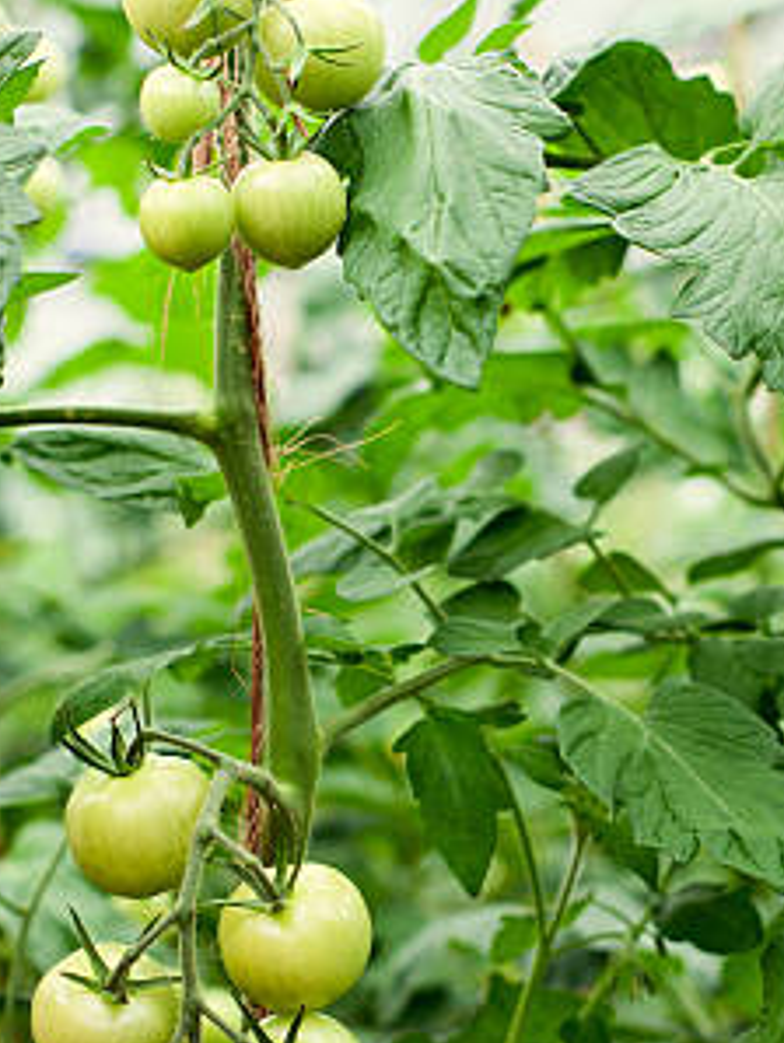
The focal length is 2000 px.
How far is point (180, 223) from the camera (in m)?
0.54
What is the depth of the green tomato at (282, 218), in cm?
53.0
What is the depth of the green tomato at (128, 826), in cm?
56.2
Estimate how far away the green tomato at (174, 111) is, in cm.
55.7
